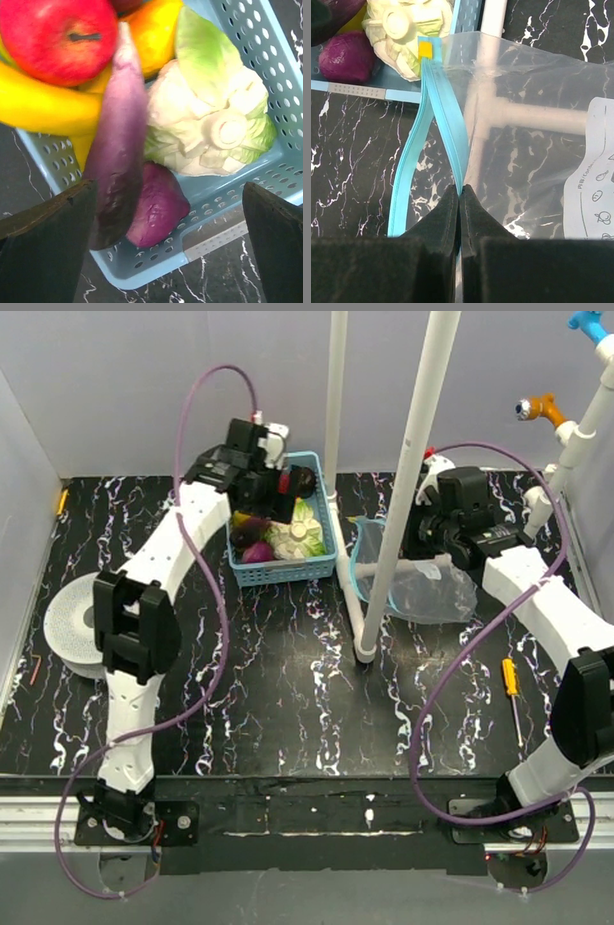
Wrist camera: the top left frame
The straight-line distance between the gripper tips and the red apple at (59, 38) is 0.114 metres.
The distance from the camera to the light-blue basket at (297, 120) comes out to 0.233 metres.
The distance from the fingertips to the long purple eggplant at (119, 139) is 0.063 metres.
